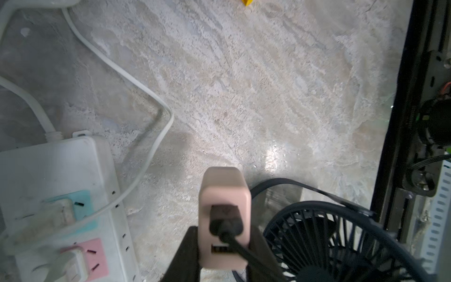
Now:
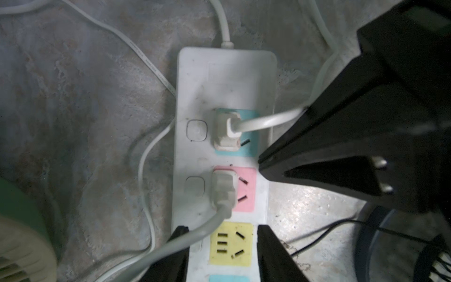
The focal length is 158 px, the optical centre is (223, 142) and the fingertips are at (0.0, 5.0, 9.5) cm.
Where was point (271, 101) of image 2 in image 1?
[97, 178]
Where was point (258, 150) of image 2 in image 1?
[98, 222]
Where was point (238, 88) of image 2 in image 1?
[62, 177]
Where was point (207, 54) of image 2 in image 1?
[19, 155]
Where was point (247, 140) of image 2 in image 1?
[85, 216]
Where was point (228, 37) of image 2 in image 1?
[50, 128]
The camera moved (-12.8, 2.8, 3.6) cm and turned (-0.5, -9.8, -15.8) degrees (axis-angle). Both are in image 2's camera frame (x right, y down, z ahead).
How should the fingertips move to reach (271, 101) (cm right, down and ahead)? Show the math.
Same point in image 1: (97, 178)
Lens distortion: small
Without the rotation = (97, 178) rotated by (0.5, 9.8, 15.8) degrees = (132, 144)
Parallax in x = 132 − 271 = -139 px
Pixels from centre = 132 − 223 = -91 px
Depth = (focal length × move right − pixels from centre × move ahead) ÷ parallax = (158 × (-12.8) − (-91) × 3.6) ÷ (-139) = (-2022.4 − (-327.6)) ÷ (-139) = -1694.8 ÷ (-139) = 12.2 cm
Right of the camera ≈ 3.7 cm
Down from the camera ≈ -3.0 cm
Offset = (right, down, depth) − fingertips = (3.7, -3.0, 12.2) − (0.0, 5.0, 9.5) = (3.7, -8.0, 2.7) cm
Between the fingers? no
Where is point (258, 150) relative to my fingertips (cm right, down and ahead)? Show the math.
Same point in image 1: (98, 222)
Lens distortion: small
Without the rotation = (98, 222) rotated by (0.5, 9.8, 15.8) degrees = (123, 182)
Parallax in x = 123 − 258 = -135 px
Pixels from centre = 123 − 223 = -100 px
Depth = (focal length × move right − pixels from centre × move ahead) ÷ parallax = (158 × (-12.8) − (-100) × 3.6) ÷ (-135) = (-2022.4 − (-360)) ÷ (-135) = -1662.4 ÷ (-135) = 12.3 cm
Right of the camera = (x − centre x) × depth ÷ focal length = (258 − 223) × 12.3 ÷ 158 = 2.7 cm
Down from the camera = (y − centre y) × depth ÷ focal length = (150 − 142) × 12.3 ÷ 158 = 0.6 cm
Offset = (right, down, depth) − fingertips = (2.7, 0.6, 12.3) − (0.0, 5.0, 9.5) = (2.7, -4.4, 2.8) cm
Between the fingers? no
